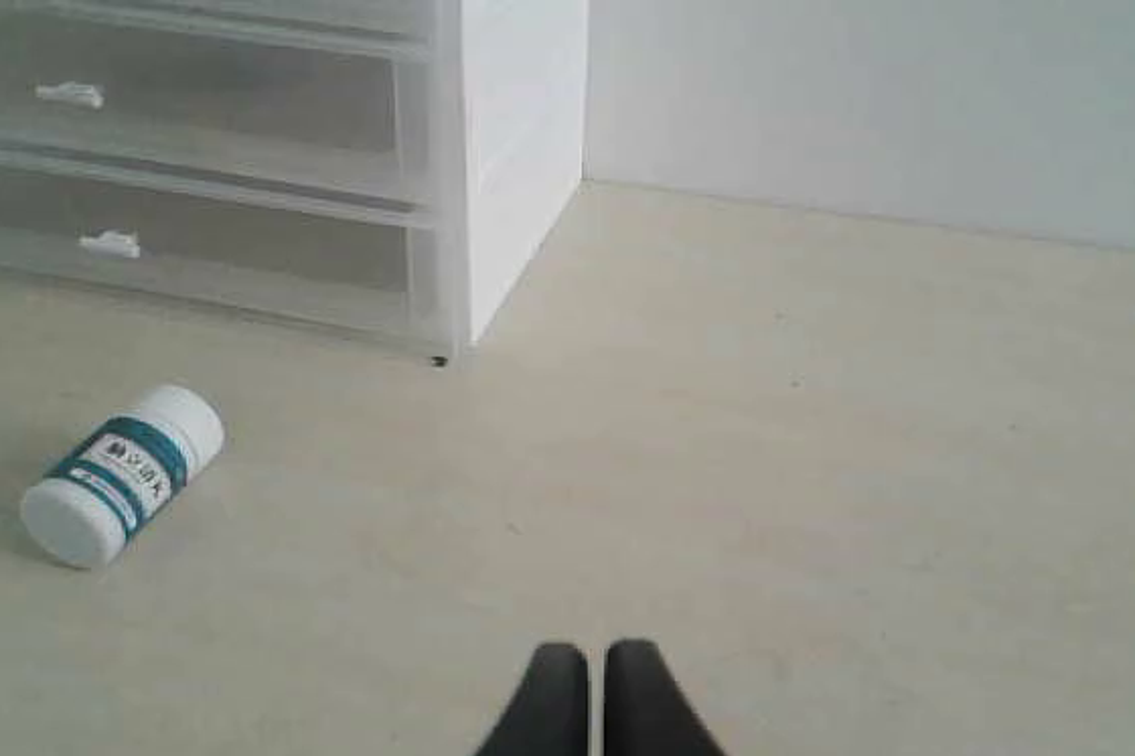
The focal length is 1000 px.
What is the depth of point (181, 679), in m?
0.319
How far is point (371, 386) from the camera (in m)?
0.460
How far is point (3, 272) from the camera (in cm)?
52.0
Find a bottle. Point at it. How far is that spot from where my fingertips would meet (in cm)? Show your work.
Where the fingertips would meet: at (602, 711), depth ≈ 12.0 cm
Bottle: at (148, 450), depth ≈ 36.9 cm
Forward = object depth − fingertip depth = 36.9 − 12.0 = 24.9 cm
Right of the fingertips ≈ -16.7 cm
Down from the fingertips ≈ -3.0 cm
Total distance = √(forward² + right² + down²) = √(24.9² + (-16.7)² + (-3.0)²) = 30.1 cm
